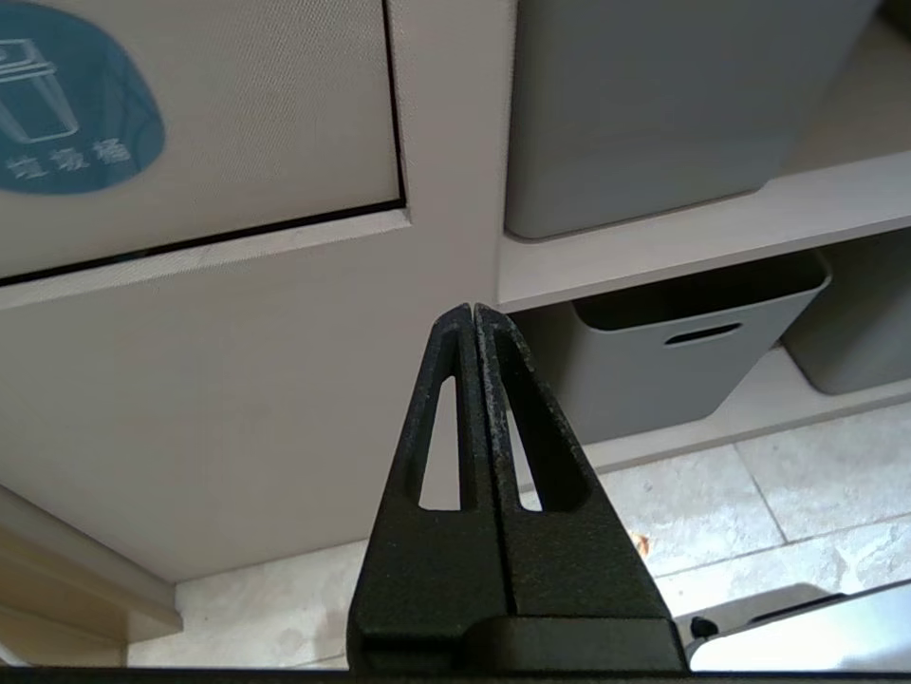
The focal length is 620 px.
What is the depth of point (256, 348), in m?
0.413
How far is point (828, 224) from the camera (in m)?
0.480
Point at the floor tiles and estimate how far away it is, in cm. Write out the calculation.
Position in the image: (807, 514)
Endpoints: (875, 412), (899, 515)
Span in pixels = √((899 − 875)² + (515 − 412)²) = 106 px
Real span ≈ 14.1 cm
Depth = focal length × real span / span in pixels = 620 × 14.1 / 106 = 82.5 cm
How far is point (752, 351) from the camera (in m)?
0.659
